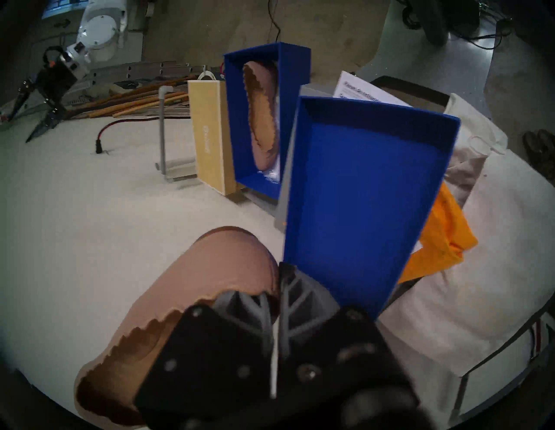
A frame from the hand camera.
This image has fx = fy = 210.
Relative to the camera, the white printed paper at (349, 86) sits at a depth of 23 centimeters.
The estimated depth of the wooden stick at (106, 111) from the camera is 129 centimeters.
